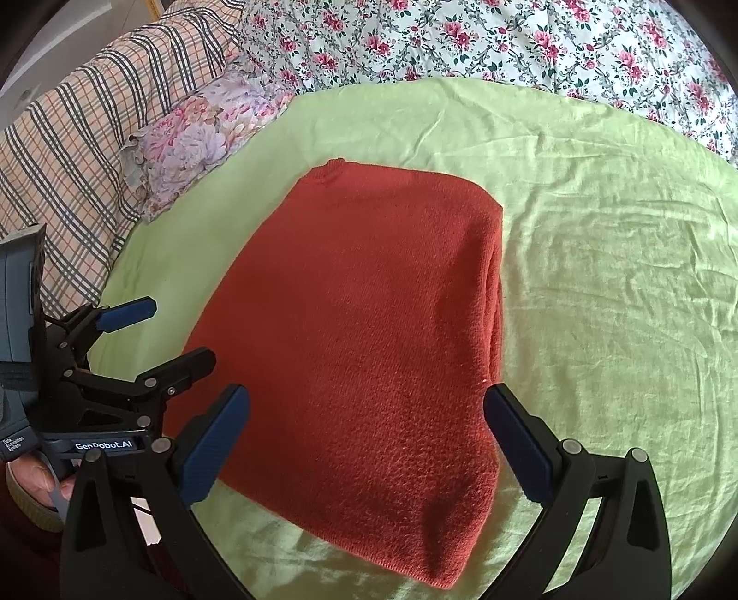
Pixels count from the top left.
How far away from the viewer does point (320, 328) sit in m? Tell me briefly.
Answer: Somewhere near 0.17 m.
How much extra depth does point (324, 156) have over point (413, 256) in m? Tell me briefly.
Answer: Approximately 0.18 m.
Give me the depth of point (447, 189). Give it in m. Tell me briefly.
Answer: Roughly 0.22 m.
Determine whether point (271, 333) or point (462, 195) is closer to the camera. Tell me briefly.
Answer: Point (271, 333) is closer.
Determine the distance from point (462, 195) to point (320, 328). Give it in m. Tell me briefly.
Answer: About 0.16 m apart.
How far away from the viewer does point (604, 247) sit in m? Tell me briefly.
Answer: Its depth is about 0.18 m.
